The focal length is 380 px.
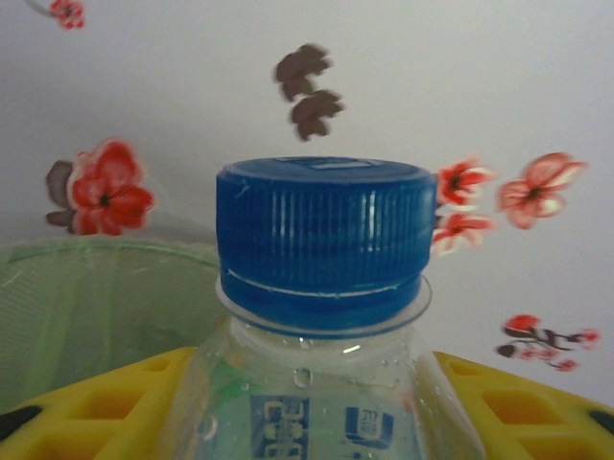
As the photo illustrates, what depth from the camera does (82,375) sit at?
0.916 ft

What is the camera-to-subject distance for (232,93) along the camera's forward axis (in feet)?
0.88

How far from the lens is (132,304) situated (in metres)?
0.26

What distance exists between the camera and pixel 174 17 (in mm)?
242

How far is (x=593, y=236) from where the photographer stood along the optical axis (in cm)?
32.9

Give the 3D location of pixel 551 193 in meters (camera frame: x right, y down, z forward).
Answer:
(0.201, -0.030, 0.308)

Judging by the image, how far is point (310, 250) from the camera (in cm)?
6.8

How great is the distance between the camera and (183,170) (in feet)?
0.99

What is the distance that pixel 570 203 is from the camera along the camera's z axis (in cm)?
31.3

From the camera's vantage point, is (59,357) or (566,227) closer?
(59,357)

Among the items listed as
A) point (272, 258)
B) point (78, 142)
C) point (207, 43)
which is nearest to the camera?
point (272, 258)

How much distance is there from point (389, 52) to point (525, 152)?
133 millimetres

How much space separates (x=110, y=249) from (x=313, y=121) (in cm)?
16.3

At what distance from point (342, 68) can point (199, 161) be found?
0.428ft

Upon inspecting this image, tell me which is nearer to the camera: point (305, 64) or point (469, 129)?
point (305, 64)

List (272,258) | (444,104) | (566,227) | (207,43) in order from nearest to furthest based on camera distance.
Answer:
(272,258)
(207,43)
(444,104)
(566,227)

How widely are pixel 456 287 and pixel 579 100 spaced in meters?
0.19

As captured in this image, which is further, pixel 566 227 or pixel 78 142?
pixel 566 227

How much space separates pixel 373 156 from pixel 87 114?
0.714 ft

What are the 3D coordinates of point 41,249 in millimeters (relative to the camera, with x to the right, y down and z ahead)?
(-148, 11, 208)

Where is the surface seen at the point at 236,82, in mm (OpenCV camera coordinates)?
(-50, -103, 264)

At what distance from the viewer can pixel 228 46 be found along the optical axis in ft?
0.82
